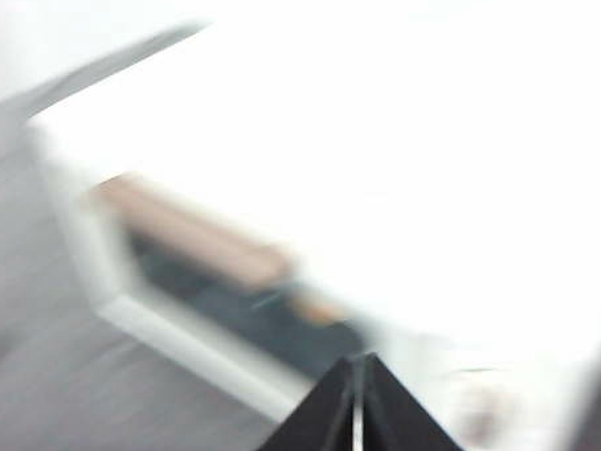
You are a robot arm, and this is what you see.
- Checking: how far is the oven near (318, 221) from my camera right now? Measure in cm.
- roughly 29.2 cm
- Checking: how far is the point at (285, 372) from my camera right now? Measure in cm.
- roughly 40.9 cm
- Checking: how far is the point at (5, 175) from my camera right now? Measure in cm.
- roughly 71.2 cm
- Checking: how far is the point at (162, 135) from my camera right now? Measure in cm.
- roughly 35.9 cm
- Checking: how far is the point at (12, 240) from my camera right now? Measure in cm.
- roughly 62.4 cm
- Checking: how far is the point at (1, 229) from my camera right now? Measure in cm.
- roughly 63.8 cm
